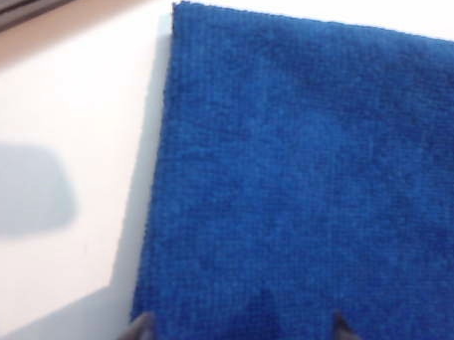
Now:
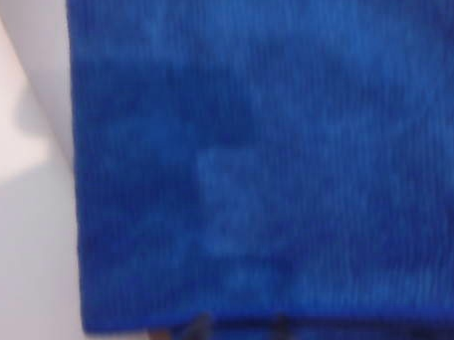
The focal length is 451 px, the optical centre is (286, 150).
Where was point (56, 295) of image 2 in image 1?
out of view
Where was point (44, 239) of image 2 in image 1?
out of view
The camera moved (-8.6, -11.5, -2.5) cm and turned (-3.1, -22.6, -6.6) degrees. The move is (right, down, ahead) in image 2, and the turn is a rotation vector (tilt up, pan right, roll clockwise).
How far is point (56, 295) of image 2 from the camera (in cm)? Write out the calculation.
Match in image 1: out of view, so can't triangulate
Depth: about 18.1 cm
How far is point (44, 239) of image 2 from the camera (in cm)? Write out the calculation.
Match in image 1: out of view, so can't triangulate
Depth: about 18.4 cm
